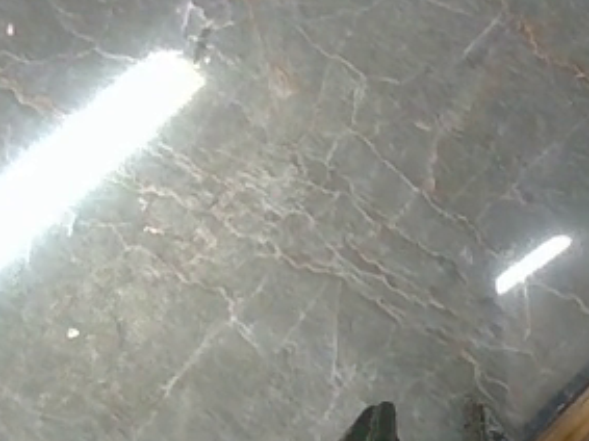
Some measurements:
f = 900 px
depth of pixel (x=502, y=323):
16.9 cm
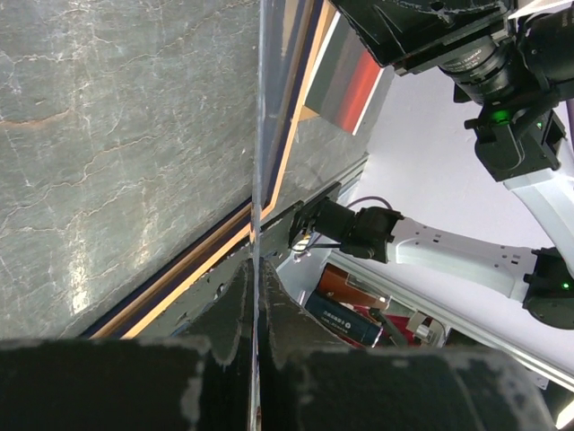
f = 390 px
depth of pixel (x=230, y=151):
34.7 cm
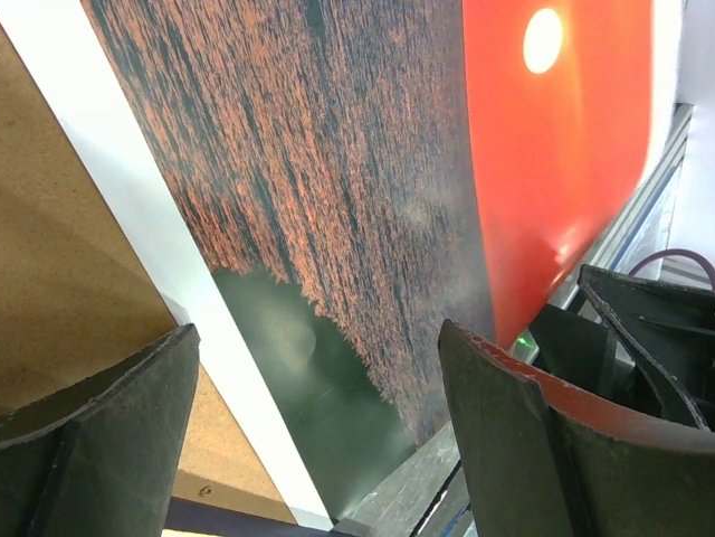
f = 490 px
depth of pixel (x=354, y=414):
23.8 cm
